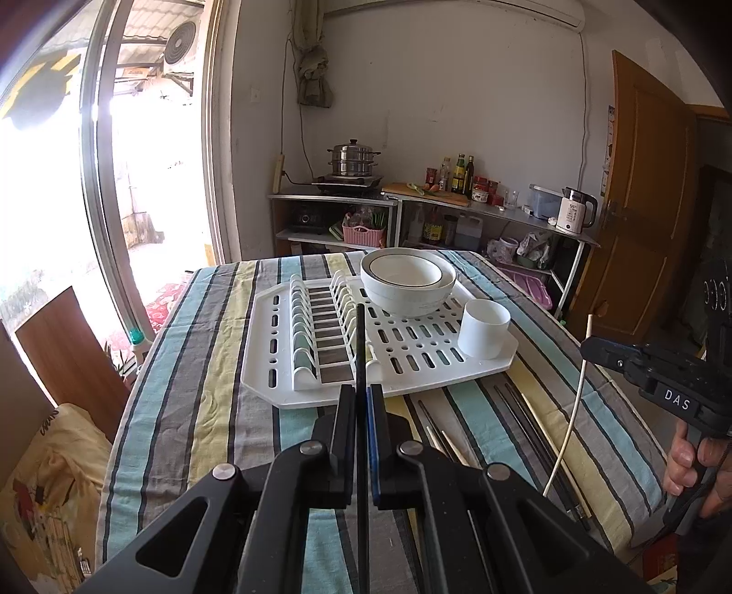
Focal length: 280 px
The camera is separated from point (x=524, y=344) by 42.0 cm.
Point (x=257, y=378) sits 32.4 cm from the camera.
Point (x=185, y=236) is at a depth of 186.6 cm.
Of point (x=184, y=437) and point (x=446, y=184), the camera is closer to point (x=184, y=437).
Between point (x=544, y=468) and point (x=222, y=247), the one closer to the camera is point (x=544, y=468).
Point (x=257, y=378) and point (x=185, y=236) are 214.5 cm apart.
